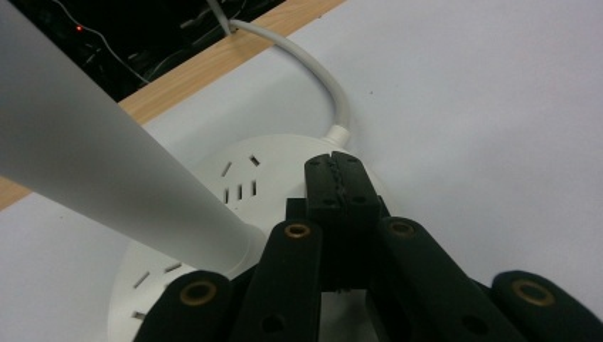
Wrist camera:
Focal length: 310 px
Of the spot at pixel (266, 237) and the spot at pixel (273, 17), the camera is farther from the spot at pixel (273, 17).
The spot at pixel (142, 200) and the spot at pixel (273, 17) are twenty-seven centimetres apart.
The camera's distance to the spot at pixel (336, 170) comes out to nine centimetres.
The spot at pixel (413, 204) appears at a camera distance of thirteen centimetres.
